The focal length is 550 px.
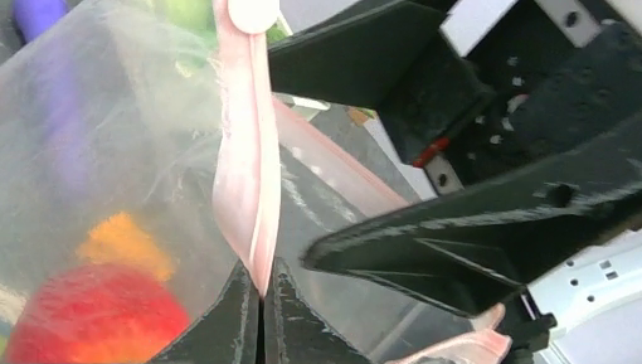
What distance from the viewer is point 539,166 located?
177 mm

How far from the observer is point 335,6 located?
2.835 ft

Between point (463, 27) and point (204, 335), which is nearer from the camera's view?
point (204, 335)

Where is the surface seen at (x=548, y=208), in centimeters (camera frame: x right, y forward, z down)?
(6.8, 17.1, 0.8)

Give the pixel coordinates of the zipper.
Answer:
[244,151]

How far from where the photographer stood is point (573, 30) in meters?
0.208

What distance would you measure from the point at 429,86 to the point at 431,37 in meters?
0.021

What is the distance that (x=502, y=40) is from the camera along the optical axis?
0.237 m

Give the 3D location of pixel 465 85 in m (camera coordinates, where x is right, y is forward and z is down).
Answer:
(0.059, 0.233, -0.040)

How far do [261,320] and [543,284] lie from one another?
1.469 feet

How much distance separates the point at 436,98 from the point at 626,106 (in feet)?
0.250

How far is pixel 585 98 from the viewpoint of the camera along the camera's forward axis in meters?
0.197

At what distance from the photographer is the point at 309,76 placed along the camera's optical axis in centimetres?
23.7

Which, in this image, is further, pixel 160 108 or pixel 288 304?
pixel 160 108

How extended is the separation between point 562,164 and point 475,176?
0.218 feet

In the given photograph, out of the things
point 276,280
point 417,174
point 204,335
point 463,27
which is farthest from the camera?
point 417,174

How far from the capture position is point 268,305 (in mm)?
108

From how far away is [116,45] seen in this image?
181mm
